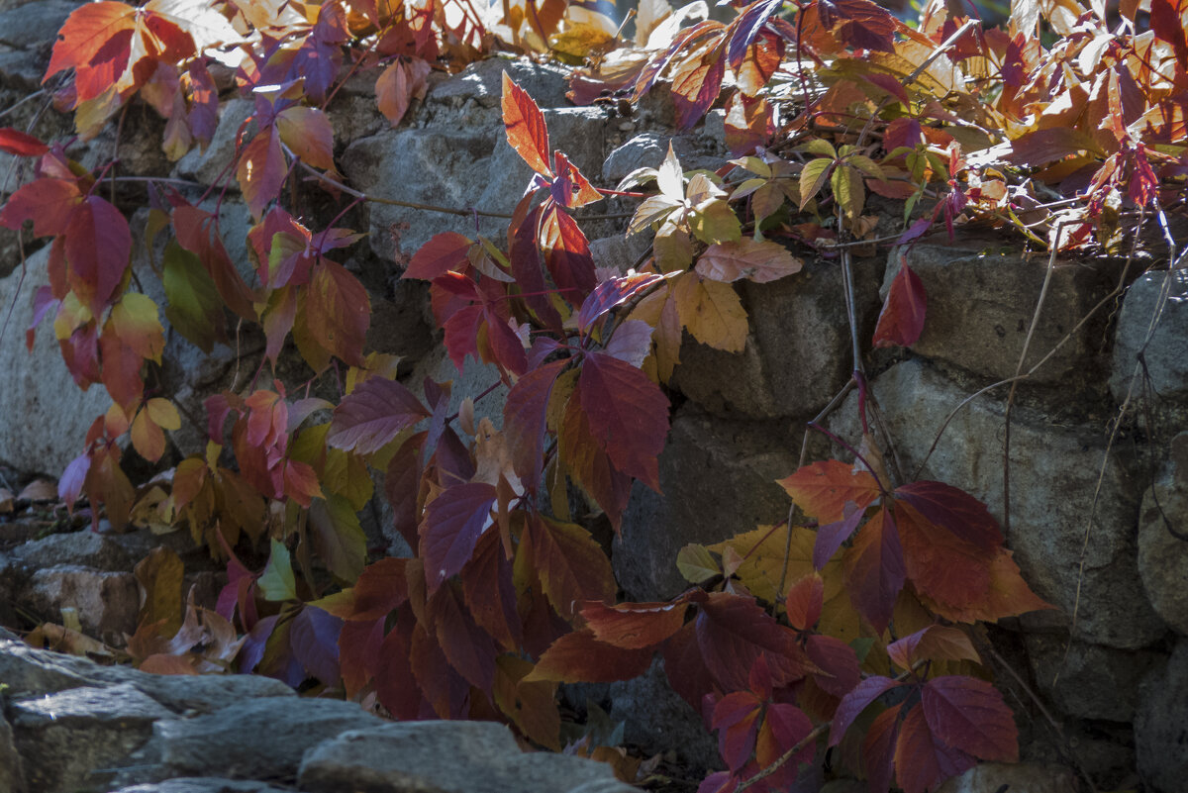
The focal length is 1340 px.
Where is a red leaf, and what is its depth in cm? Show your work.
Location: (592, 462)
Opposite edges: (565, 405), (618, 529)
Size in the image = √((618 − 565)² + (529 − 405)²) = 135 px
Physical size ≈ 9.1 cm
Distance = focal length × physical size / size in the image = 1340 × 9.1 / 135 = 90.3 cm
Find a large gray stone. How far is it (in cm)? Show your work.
Location: (1034, 495)
Opposite edges: (889, 369), (1164, 624)
Size in the image = √((1164 − 889)² + (624 − 369)²) = 375 px
Physical size ≈ 25.1 cm
Distance = focal length × physical size / size in the image = 1340 × 25.1 / 375 = 89.7 cm
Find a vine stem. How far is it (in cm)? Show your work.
Location: (392, 201)
Opposite edges: (285, 150), (511, 218)
Size in the image = √((511 − 285)² + (218 − 150)²) = 236 px
Physical size ≈ 19.6 cm
Distance = focal length × physical size / size in the image = 1340 × 19.6 / 236 = 111.3 cm
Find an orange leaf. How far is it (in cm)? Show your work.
Location: (831, 489)
Opposite edges: (778, 483), (879, 490)
Size in the image = √((879 − 778)² + (490 − 483)²) = 101 px
Physical size ≈ 6.7 cm
Distance = focal length × physical size / size in the image = 1340 × 6.7 / 101 = 88.9 cm
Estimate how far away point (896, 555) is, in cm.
86.4
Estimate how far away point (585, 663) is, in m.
0.896
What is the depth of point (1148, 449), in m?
0.869
